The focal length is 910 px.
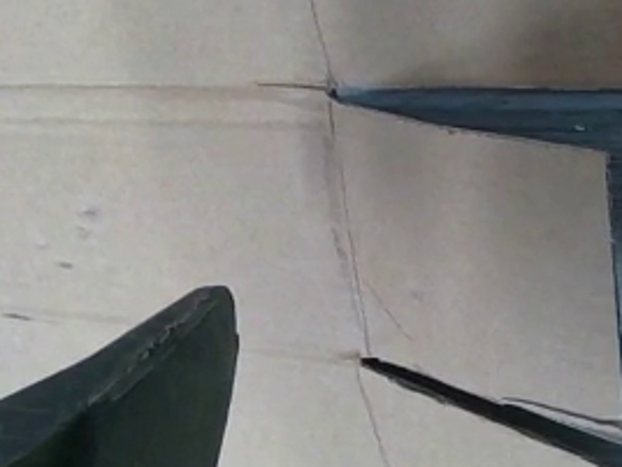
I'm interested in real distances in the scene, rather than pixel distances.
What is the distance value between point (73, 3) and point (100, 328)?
3.59 inches

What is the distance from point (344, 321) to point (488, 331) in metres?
0.03

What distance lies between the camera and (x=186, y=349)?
0.13 m

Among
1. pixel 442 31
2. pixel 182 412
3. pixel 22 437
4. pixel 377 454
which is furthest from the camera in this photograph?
pixel 377 454

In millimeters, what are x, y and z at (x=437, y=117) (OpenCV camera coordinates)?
(22, -20, 159)

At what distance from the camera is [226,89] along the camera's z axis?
0.18 meters

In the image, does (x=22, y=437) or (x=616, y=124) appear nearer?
(x=22, y=437)

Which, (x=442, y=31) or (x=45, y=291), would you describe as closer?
(x=442, y=31)

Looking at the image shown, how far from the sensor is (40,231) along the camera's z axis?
228mm

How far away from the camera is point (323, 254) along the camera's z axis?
190mm

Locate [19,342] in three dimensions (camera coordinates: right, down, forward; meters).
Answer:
(-0.078, 0.029, 0.263)

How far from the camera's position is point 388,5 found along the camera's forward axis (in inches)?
5.92

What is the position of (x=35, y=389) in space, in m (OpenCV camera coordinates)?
(-0.030, 0.017, 0.108)

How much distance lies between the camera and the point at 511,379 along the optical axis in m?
0.19

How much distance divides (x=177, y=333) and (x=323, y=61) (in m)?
0.06

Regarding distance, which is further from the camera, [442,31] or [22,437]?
[442,31]

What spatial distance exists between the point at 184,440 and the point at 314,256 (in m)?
0.07

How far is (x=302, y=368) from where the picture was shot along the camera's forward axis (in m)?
0.22

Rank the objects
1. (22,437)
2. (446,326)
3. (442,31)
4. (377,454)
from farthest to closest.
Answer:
(377,454)
(446,326)
(442,31)
(22,437)

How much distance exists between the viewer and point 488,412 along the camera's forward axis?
19.6 cm

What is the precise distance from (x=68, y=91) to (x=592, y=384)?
123 mm

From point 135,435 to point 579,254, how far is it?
8.9 cm

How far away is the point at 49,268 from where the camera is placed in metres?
0.24
